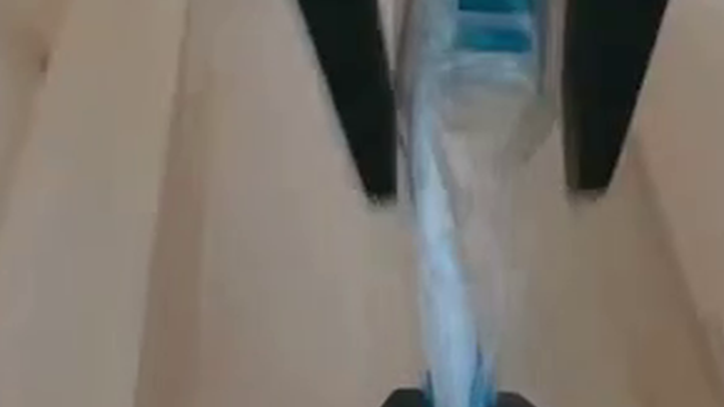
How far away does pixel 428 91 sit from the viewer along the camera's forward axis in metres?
0.111

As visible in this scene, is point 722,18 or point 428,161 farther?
point 722,18

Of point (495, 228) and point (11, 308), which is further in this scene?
point (11, 308)

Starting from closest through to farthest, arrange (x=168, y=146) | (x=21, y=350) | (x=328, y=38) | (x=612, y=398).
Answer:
1. (x=328, y=38)
2. (x=612, y=398)
3. (x=21, y=350)
4. (x=168, y=146)

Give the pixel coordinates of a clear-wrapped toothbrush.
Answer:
(463, 205)

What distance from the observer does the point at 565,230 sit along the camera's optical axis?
21.4cm

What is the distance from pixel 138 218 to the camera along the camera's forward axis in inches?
9.18

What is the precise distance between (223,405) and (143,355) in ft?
0.087

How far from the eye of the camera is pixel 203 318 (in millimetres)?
208

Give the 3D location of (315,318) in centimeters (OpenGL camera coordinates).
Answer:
(-1.2, -2.9, -20.4)

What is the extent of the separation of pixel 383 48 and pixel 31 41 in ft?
0.744

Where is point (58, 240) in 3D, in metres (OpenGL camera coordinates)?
(-0.085, -0.011, -0.231)

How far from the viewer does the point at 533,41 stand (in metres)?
0.109

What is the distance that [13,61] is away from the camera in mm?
286

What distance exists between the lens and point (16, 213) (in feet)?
0.784

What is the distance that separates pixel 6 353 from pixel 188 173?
7.1 cm

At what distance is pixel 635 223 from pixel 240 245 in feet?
0.347

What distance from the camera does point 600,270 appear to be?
204 mm
